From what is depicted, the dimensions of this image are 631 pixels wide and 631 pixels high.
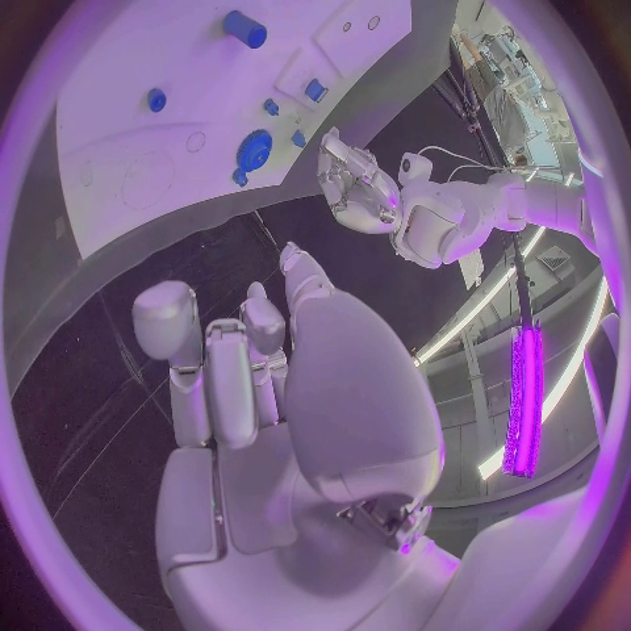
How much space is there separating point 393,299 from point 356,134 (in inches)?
31.47

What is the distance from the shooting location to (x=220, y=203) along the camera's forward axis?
0.269 meters

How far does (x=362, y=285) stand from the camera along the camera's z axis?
1.029 metres

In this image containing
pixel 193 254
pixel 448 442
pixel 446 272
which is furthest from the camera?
pixel 448 442

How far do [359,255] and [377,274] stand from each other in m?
0.143

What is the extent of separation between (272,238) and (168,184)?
79.1 cm

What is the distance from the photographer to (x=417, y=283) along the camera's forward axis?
984 millimetres

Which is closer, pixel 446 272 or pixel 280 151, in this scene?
pixel 280 151

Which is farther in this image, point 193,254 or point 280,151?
point 193,254

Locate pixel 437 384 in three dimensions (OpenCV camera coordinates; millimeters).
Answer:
(1919, 846, 2205)

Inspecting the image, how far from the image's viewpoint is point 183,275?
63.3 centimetres

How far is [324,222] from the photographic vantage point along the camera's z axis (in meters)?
0.952

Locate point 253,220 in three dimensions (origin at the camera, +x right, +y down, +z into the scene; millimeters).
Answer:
(-296, -392, 835)

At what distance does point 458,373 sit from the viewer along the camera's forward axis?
6.703 feet

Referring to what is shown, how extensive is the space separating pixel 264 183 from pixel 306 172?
16.7 centimetres

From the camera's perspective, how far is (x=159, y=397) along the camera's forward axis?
47.7 cm

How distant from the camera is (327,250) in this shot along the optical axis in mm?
993

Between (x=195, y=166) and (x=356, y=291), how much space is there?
0.973 m

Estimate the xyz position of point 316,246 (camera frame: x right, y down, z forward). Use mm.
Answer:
(32, -317, 992)

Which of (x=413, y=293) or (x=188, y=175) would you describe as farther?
(x=413, y=293)

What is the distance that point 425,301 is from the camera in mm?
1004

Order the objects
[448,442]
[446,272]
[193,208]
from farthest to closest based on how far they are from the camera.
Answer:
[448,442]
[446,272]
[193,208]

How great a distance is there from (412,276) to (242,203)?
100.5cm
